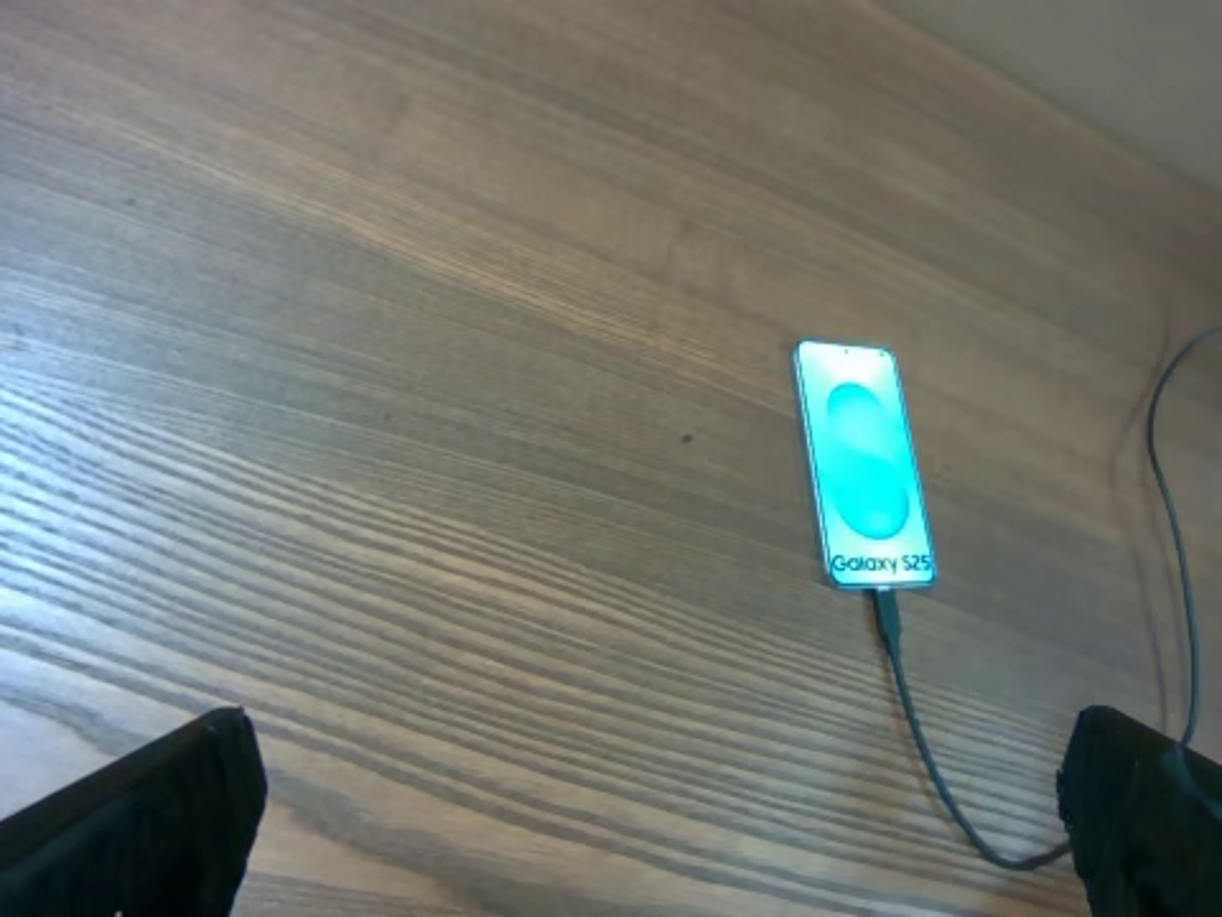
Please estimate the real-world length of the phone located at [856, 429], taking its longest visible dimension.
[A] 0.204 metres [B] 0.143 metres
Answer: [B] 0.143 metres
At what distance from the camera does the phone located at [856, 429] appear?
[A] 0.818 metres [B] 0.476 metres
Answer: [B] 0.476 metres
